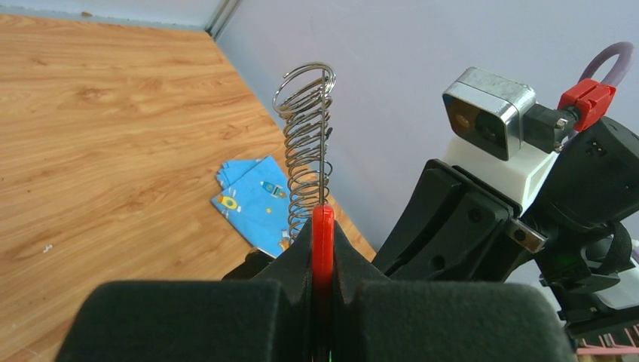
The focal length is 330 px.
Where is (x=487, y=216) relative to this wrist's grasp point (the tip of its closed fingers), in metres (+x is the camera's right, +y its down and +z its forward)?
(0.085, -0.002, 0.020)

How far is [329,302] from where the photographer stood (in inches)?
3.47

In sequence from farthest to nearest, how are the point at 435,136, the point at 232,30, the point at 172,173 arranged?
1. the point at 232,30
2. the point at 435,136
3. the point at 172,173

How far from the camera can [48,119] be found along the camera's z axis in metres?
0.43

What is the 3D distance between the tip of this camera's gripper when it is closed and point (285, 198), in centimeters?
49.6

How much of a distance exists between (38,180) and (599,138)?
1.797ft

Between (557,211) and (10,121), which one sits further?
(10,121)

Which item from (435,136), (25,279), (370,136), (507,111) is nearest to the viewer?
(507,111)

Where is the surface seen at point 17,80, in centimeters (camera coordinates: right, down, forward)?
(-41.3, -13.9, 43.2)

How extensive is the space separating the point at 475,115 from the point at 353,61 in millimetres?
605

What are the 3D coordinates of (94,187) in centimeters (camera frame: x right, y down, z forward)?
(-30.6, 0.4, 42.7)

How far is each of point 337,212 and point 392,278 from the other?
0.59 m

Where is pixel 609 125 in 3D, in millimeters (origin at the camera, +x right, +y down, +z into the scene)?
(181, -37, 204)

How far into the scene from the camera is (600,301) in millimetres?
259

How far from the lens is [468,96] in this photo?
0.561ft

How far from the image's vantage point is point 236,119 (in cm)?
70.3

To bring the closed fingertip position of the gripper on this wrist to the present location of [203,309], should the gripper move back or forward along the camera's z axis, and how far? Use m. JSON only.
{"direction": "back", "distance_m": 0.116}

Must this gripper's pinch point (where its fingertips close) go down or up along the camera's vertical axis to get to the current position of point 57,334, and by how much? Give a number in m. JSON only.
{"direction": "down", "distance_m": 0.134}

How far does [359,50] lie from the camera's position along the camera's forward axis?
2.342 ft

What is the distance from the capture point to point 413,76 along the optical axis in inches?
26.90

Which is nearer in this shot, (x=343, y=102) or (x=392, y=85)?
(x=392, y=85)

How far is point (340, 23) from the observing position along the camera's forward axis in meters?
0.71

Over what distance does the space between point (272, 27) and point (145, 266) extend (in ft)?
2.03

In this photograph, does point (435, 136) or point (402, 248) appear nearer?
point (402, 248)

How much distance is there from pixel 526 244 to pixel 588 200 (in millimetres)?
73

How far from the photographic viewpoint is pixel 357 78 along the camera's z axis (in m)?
0.74

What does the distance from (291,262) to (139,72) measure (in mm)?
630
